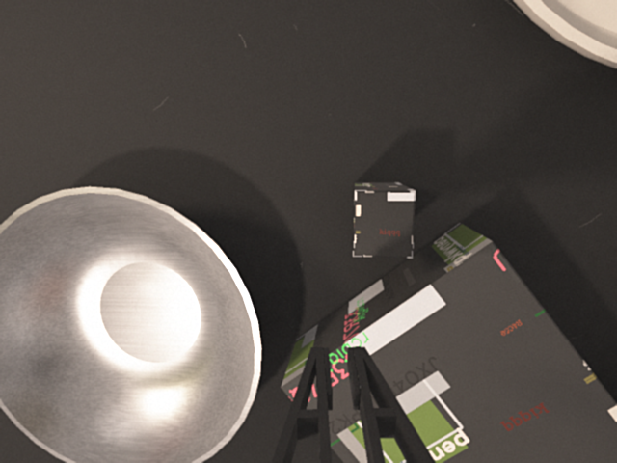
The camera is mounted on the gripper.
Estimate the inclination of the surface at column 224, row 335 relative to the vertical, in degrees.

58 degrees

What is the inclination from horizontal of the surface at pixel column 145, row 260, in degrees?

4 degrees

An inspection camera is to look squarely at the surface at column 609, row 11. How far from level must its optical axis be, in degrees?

90 degrees

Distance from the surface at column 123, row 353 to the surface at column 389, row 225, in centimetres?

20.4 centimetres

